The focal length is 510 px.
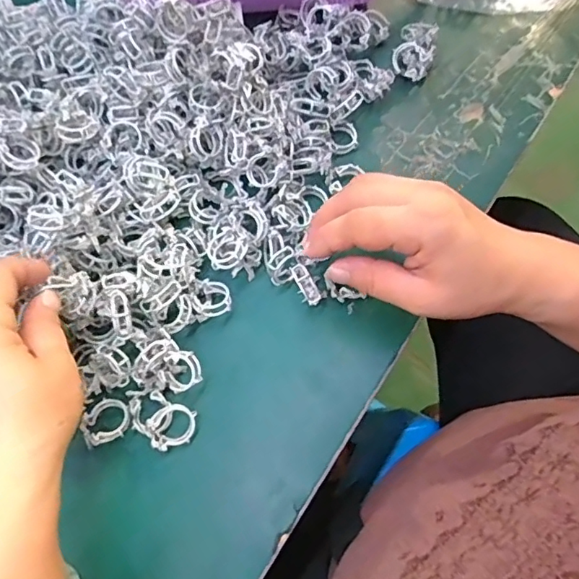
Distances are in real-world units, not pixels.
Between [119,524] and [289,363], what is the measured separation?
0.143 m

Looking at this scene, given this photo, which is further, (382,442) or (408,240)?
(382,442)

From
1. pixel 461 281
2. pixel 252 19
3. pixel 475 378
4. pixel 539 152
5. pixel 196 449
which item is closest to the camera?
pixel 461 281

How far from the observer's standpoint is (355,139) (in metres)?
0.385

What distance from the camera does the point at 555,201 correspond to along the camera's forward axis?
1.126 m

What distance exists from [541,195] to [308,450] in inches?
40.04

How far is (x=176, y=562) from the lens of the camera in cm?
30.9

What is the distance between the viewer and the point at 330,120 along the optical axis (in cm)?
38.3

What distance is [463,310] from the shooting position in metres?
0.276

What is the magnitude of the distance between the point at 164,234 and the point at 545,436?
25.0 cm

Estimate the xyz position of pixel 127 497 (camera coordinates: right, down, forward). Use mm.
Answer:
(-101, 129, 321)

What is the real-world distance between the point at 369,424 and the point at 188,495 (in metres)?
0.410

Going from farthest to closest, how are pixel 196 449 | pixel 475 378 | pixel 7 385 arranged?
1. pixel 475 378
2. pixel 196 449
3. pixel 7 385

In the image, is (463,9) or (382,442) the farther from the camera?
(382,442)

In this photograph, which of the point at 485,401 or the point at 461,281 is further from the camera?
the point at 485,401

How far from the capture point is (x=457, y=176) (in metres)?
0.376

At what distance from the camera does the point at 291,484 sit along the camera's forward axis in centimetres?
31.3

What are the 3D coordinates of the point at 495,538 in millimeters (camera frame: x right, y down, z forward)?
(86, 103, 217)

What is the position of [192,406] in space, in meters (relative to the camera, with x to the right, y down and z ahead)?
(-0.063, 0.075, 0.329)

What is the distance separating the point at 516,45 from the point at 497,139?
0.092 meters

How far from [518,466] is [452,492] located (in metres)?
0.039

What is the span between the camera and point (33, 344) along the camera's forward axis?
0.860 feet

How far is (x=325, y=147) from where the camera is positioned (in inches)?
14.32
